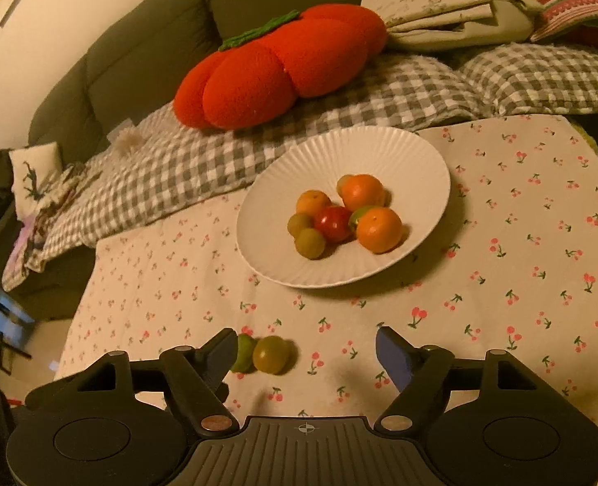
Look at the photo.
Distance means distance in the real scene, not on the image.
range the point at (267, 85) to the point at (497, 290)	333 mm
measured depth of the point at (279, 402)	217 mm
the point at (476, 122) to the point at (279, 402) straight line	353 mm
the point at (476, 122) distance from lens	293 mm
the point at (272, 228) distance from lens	313 mm
